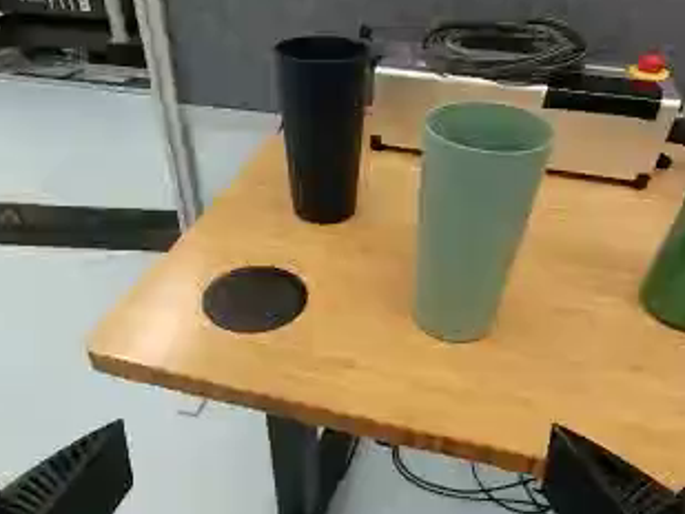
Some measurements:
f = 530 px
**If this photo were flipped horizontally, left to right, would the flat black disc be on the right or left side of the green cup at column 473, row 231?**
right

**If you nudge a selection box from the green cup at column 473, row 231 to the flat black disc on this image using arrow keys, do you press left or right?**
left

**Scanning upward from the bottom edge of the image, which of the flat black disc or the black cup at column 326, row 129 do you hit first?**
the flat black disc

